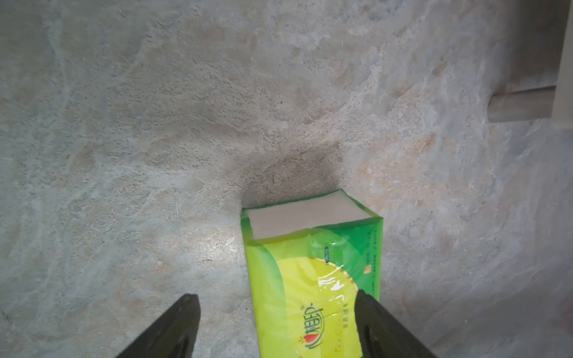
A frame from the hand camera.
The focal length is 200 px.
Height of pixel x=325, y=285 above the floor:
6.4 cm.
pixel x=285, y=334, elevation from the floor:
6.4 cm.
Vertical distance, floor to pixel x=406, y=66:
0.0 cm.
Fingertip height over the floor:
9.2 cm.
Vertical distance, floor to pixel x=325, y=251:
6.3 cm.
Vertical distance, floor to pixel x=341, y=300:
6.6 cm.
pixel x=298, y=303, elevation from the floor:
6.4 cm.
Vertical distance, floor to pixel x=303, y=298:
6.4 cm.
